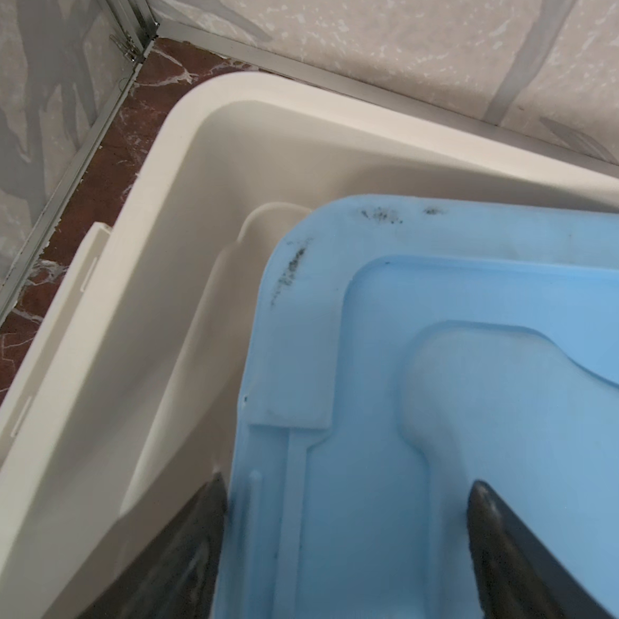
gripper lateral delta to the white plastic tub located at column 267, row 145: left: 3 centimeters
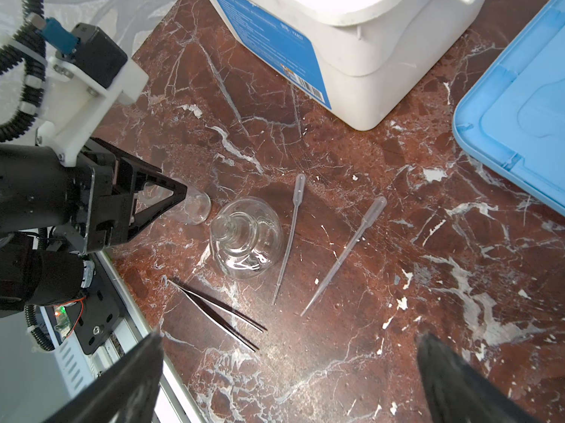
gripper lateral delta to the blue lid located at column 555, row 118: right: 25 centimeters
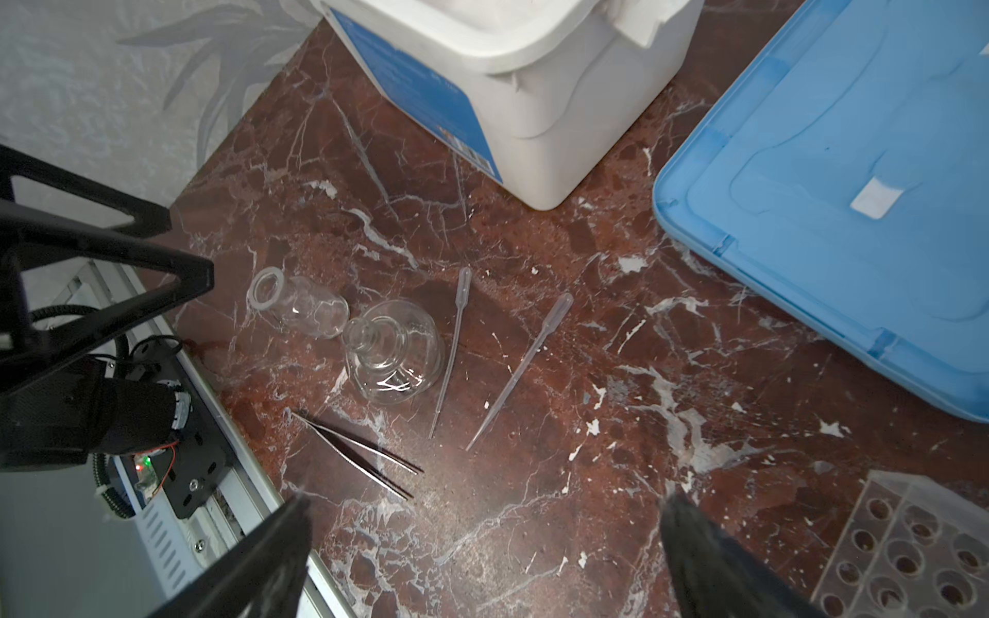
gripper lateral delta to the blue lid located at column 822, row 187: right: 25 centimeters
